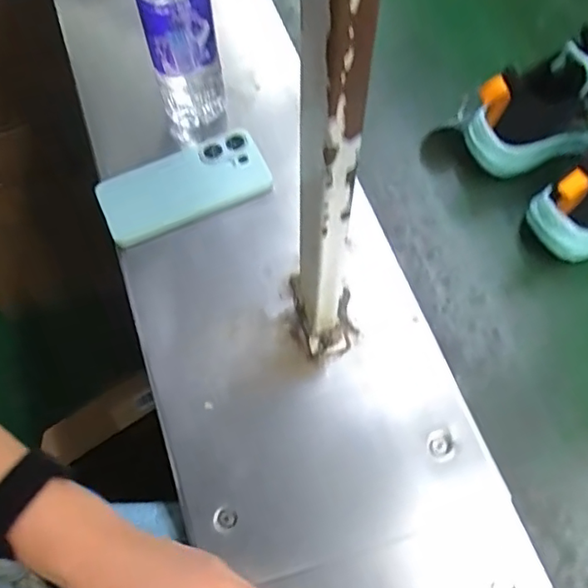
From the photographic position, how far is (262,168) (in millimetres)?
559

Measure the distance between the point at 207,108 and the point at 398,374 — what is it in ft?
1.090

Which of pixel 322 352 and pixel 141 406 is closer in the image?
pixel 322 352

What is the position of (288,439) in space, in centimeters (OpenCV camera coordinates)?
(-0.6, 11.8, 43.5)

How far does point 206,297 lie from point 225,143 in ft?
0.534

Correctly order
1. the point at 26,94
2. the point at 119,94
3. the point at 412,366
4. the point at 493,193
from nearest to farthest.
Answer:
the point at 412,366 < the point at 493,193 < the point at 119,94 < the point at 26,94

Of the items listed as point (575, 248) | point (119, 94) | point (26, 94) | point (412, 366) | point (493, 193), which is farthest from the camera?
point (26, 94)

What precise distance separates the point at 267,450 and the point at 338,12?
12.10 inches

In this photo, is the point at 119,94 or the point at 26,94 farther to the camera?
the point at 26,94

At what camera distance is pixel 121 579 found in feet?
0.922

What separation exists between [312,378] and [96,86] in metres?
0.587

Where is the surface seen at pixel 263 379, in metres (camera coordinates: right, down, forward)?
(-0.027, 0.074, 0.462)

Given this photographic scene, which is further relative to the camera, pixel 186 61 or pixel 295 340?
pixel 186 61

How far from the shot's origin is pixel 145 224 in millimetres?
532

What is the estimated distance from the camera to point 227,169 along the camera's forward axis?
56.1 cm

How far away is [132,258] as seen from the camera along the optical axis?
0.520 m

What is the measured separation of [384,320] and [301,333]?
7.1cm

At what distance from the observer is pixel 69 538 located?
0.283m

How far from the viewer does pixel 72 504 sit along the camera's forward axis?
0.969 feet

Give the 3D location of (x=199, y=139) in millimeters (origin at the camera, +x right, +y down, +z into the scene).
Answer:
(-98, -150, 584)

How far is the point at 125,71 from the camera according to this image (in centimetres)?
81.1

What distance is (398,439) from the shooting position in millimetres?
429
